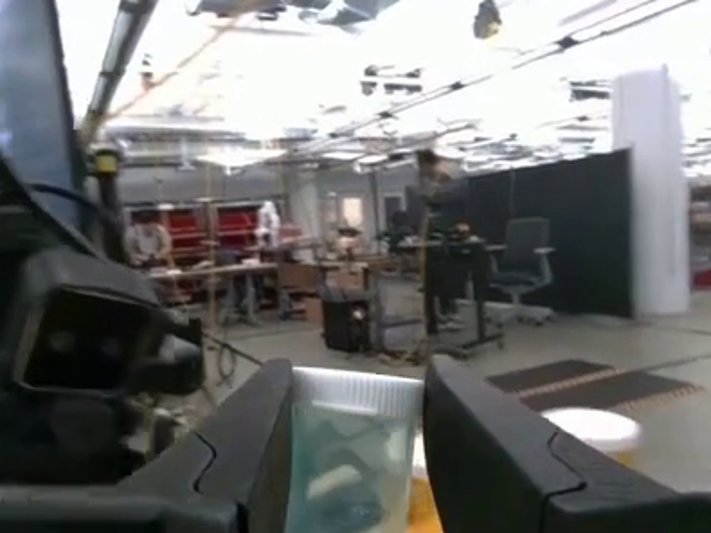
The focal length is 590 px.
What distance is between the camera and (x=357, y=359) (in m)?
4.738

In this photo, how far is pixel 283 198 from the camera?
5803 mm

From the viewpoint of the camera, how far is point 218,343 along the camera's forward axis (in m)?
5.116

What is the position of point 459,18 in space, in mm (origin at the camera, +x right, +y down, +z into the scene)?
(802, -1943, 4732)

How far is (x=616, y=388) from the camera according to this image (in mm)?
3701

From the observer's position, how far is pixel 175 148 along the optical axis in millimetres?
5411

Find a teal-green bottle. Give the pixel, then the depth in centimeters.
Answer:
(344, 479), 10.5 centimeters

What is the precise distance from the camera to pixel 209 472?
6.2 centimetres

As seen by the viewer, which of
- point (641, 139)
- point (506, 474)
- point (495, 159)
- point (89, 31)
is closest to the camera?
point (506, 474)

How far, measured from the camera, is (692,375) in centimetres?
386.5

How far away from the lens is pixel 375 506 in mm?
106

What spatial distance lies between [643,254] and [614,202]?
1.687 ft

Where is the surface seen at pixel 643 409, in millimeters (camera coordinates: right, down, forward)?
(1569, 790, 3335)

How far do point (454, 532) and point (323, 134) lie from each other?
5837 millimetres

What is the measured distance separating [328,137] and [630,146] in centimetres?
267.1

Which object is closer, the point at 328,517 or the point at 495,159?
the point at 328,517

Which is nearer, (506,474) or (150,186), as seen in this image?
(506,474)

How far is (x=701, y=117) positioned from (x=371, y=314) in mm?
3321
